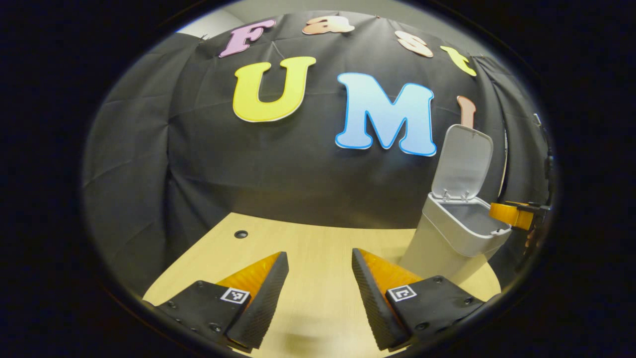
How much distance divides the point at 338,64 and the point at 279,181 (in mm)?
574

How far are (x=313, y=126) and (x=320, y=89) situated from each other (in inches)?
6.40

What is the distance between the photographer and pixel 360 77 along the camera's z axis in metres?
0.443

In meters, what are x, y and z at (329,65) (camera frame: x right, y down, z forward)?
(0.043, -0.508, 0.438)

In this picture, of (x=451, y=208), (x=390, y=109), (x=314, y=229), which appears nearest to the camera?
(x=451, y=208)

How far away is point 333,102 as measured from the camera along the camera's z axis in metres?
0.489

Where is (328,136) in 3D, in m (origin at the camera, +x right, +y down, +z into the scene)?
(0.035, -0.190, 0.531)

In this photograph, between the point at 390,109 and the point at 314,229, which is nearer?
the point at 390,109

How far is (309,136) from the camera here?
0.535 m

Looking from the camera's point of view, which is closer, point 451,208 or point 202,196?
point 451,208

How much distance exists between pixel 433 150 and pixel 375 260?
0.611 m

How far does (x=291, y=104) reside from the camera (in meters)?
0.493

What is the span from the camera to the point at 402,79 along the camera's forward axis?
1.411 ft

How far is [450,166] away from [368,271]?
373mm

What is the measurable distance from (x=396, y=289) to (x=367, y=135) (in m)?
0.537

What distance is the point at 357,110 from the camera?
0.487m

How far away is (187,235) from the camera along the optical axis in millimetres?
747

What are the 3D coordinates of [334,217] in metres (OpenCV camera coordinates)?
(0.068, 0.154, 0.640)

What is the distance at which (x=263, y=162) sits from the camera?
22.60 inches

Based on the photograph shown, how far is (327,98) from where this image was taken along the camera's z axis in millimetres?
485

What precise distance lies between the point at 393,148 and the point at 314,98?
1.153 ft

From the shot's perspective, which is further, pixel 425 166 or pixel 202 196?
pixel 202 196

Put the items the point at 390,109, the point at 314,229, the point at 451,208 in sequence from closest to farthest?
the point at 451,208 → the point at 390,109 → the point at 314,229
